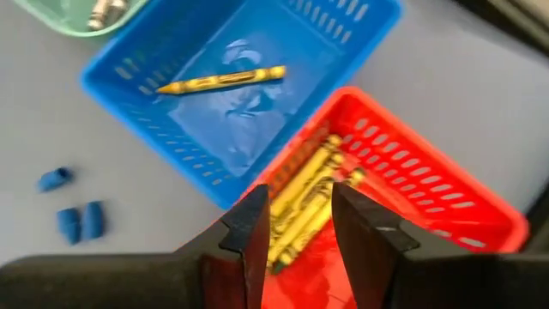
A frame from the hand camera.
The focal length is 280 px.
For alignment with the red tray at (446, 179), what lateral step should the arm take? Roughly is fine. right by 3 inches
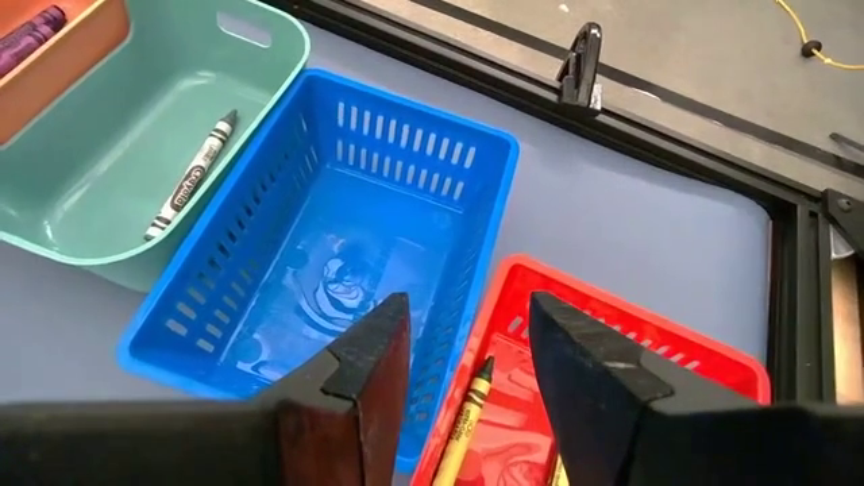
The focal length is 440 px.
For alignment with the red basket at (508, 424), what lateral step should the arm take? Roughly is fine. right by 1 inch
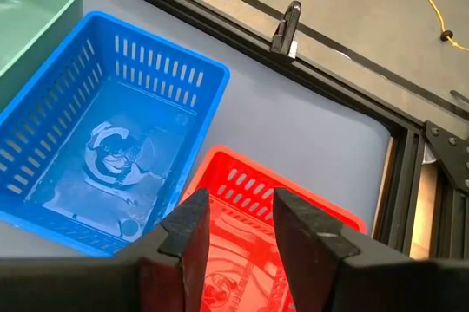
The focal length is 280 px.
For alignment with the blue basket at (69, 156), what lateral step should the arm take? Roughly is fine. left by 5 inches
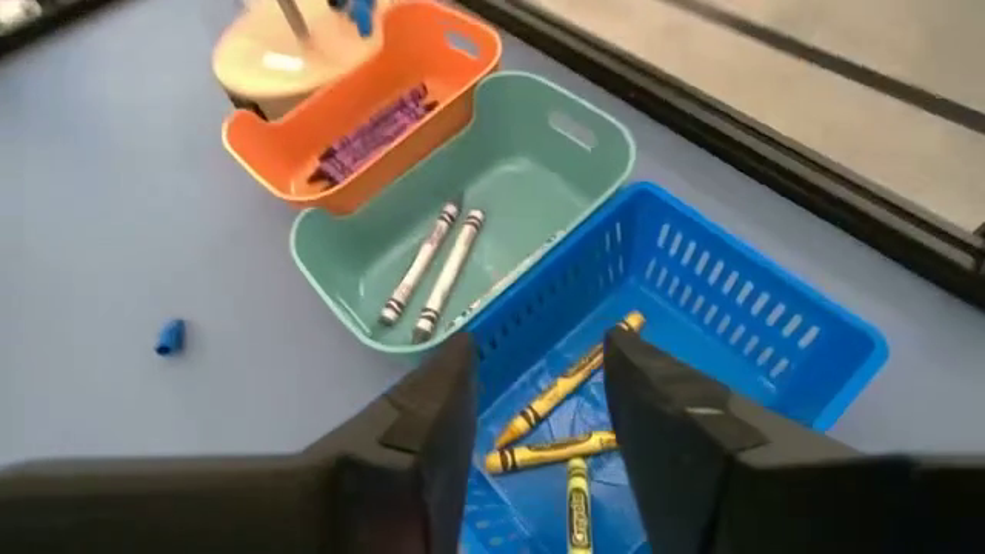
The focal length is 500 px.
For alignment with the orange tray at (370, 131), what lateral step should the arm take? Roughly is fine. left by 4 inches
